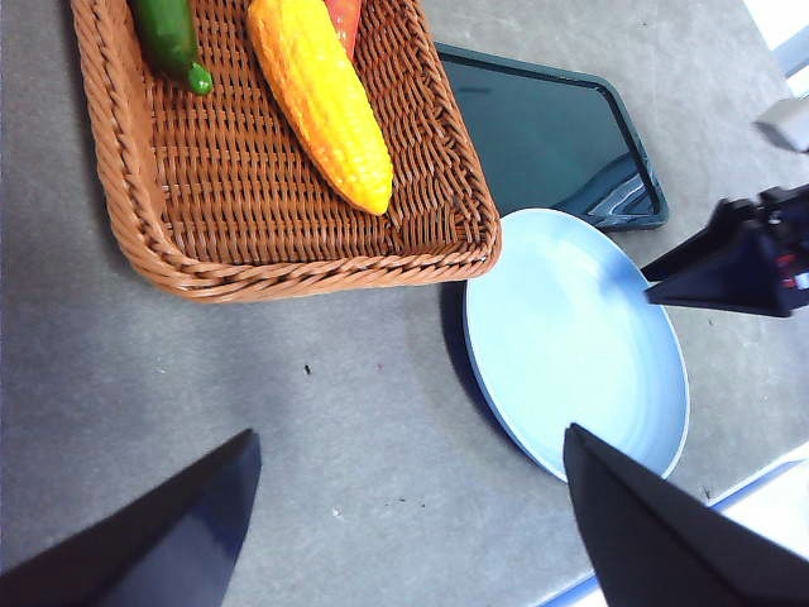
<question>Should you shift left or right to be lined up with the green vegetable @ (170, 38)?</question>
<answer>left</answer>
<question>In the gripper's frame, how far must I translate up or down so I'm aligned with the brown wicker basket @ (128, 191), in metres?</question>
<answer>up 0.034</answer>
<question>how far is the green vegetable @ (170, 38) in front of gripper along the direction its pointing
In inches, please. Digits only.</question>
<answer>8.4</answer>
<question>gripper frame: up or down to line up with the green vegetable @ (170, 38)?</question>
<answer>up</answer>
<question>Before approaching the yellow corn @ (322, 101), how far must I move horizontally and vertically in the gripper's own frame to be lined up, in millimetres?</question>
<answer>left 50 and up 65</answer>
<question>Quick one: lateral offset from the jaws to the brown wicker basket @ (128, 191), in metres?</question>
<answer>left 0.110</answer>
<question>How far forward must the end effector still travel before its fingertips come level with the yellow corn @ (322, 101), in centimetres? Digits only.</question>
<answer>22.0</answer>
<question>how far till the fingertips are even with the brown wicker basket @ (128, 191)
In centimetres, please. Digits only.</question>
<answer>11.5</answer>
